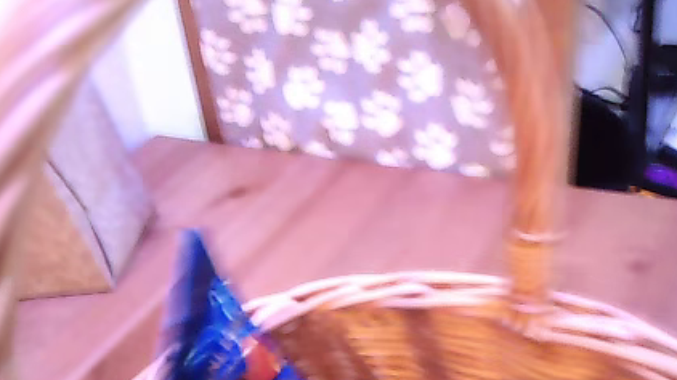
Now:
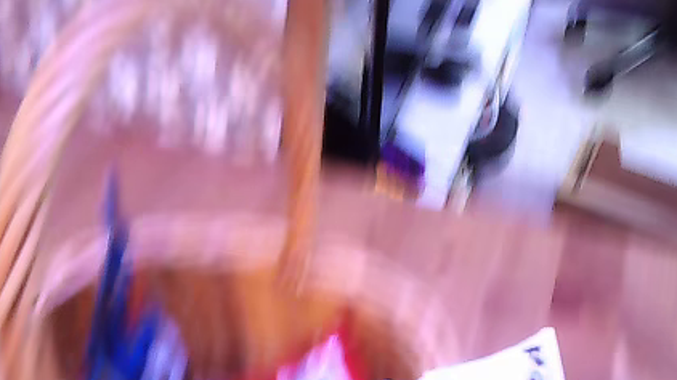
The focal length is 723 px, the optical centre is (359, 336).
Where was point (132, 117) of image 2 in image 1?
[351, 142]
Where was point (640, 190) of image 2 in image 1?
out of view
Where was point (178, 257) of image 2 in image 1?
[363, 302]
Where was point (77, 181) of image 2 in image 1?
[289, 217]
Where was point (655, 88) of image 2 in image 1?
out of view
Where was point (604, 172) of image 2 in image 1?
out of view
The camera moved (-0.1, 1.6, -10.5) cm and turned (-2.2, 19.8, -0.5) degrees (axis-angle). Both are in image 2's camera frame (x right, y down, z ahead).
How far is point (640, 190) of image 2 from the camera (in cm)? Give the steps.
In image 1: out of view, so can't triangulate
Depth ≈ 158.0 cm
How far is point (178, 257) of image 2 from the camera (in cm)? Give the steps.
In image 1: (363, 302)
Lens distortion: small
Without the rotation = (363, 302) rotated by (2.2, -19.8, 0.5) degrees = (103, 270)
Disparity in x = 103 − 178 = -75 px
Pixels from centre = 103 − 359 = -256 px
Depth = (focal length × move right − pixels from centre × move ahead) / disparity = (723 × (-0.1) − (-256) × (-10.5)) / (-75) = (-72.3 − 2688) / (-75) = -2760.3 / (-75) = 36.8 cm
